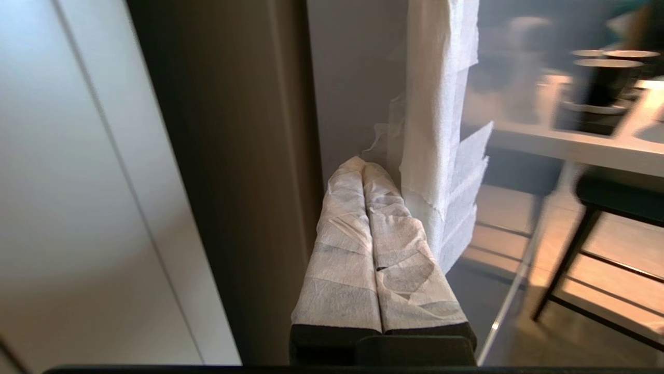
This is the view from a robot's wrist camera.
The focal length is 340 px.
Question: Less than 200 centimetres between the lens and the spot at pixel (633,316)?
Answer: Yes

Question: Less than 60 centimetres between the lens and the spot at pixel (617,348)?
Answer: No

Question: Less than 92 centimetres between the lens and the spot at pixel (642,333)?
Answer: No

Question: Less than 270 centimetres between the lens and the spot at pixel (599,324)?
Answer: Yes

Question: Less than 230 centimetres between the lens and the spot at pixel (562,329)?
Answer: Yes

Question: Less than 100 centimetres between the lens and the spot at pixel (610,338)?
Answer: No

